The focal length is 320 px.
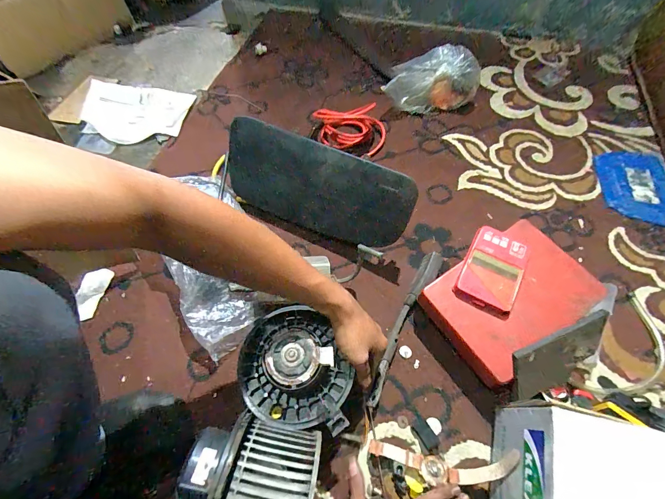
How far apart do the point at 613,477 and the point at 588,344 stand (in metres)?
0.194

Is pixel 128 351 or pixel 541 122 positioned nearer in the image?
pixel 128 351

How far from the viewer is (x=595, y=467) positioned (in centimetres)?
31.3

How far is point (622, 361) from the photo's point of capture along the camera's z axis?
51.7 centimetres

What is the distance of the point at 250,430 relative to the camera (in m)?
0.374

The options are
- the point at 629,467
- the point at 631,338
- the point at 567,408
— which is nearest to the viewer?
the point at 629,467

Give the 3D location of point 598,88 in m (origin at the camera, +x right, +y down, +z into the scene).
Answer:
(0.717, -0.433, 0.863)

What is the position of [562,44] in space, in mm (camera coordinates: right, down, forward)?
(671, -599, 935)

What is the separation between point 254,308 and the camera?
557 mm

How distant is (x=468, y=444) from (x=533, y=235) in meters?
0.347

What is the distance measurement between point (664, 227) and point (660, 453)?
54.1 centimetres

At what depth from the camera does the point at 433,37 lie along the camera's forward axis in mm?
1020

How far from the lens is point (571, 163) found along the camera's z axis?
730 millimetres

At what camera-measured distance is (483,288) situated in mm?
492

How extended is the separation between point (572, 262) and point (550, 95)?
1.856ft

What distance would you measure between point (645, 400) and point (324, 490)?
19.18 inches

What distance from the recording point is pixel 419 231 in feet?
2.134

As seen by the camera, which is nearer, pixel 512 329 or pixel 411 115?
pixel 512 329

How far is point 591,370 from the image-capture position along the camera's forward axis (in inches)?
20.31

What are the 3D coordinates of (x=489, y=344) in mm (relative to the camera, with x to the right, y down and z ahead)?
(228, 138, 466)

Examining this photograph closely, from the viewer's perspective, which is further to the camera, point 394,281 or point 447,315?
point 394,281

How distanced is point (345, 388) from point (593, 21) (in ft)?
3.882

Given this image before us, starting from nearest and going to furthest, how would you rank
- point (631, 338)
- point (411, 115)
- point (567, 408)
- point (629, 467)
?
point (629, 467), point (567, 408), point (631, 338), point (411, 115)
